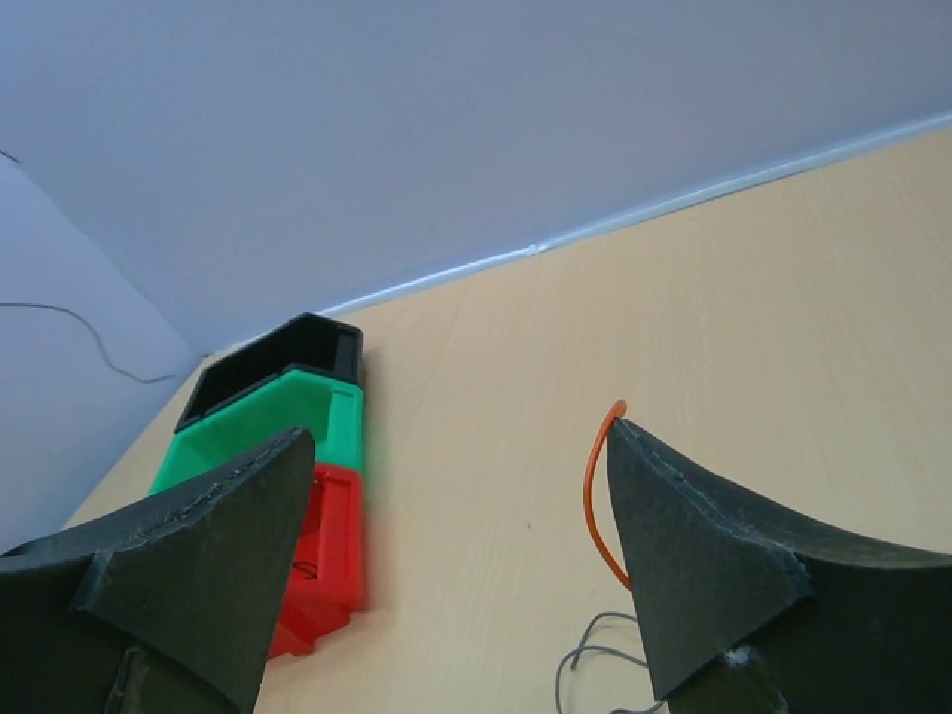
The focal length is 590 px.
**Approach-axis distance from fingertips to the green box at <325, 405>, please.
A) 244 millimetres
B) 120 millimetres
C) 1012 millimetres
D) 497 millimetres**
A)

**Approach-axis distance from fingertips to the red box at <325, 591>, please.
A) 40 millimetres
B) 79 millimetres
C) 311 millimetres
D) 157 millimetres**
A)

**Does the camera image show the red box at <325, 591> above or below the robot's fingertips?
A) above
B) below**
B)

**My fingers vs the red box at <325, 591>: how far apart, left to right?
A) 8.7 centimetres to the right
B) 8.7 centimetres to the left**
B)

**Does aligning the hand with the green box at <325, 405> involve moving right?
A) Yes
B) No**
B)

